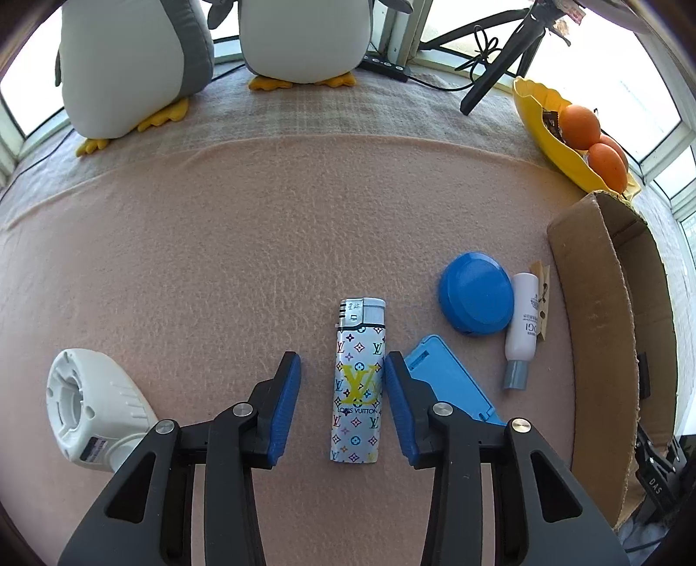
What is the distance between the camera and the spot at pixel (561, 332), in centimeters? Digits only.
14.7

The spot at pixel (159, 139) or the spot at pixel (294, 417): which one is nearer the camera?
spot at pixel (294, 417)

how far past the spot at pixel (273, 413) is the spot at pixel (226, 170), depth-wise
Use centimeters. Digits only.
8.3

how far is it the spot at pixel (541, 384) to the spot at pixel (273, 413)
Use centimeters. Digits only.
16.6

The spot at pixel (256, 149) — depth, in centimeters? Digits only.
16.6

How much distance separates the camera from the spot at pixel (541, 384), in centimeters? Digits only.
13.4

